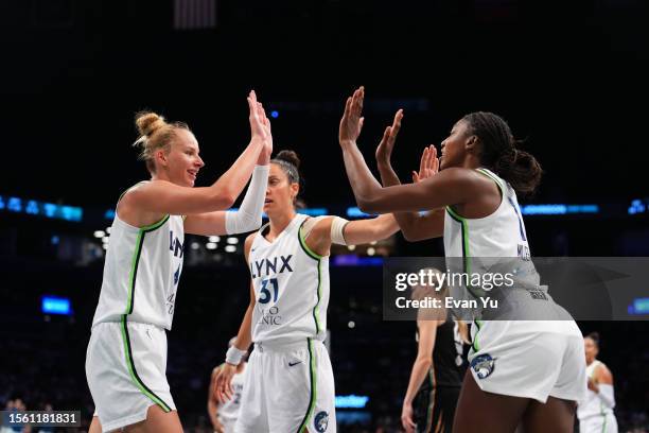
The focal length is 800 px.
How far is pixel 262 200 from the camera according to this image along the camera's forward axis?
4465 mm

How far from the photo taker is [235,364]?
512cm

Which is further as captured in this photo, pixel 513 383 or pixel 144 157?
pixel 144 157

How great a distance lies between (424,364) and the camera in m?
5.99

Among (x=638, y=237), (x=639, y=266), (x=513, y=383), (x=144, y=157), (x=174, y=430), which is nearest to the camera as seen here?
(x=513, y=383)

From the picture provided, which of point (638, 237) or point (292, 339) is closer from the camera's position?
point (292, 339)

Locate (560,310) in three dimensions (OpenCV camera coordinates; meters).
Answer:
(0.98, 0.39, 3.31)

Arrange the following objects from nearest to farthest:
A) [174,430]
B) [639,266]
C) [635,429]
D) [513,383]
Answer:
1. [513,383]
2. [174,430]
3. [639,266]
4. [635,429]

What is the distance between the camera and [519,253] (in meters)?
3.32

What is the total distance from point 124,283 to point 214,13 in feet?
52.2

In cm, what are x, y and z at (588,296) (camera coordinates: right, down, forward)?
(520, 158, 1571)

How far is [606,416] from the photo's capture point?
9789 millimetres

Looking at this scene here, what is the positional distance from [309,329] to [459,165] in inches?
65.6

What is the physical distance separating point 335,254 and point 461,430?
28.2 metres

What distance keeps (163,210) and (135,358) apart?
0.72m

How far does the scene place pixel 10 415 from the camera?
692cm

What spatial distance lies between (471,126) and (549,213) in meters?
23.7

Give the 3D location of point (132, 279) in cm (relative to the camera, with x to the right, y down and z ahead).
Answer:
(-94, 31, 390)

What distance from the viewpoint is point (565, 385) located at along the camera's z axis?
320cm

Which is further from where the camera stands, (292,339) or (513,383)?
(292,339)

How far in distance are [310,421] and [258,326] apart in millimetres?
679

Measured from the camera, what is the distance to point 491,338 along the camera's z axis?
3219 mm

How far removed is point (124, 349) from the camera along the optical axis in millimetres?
3758
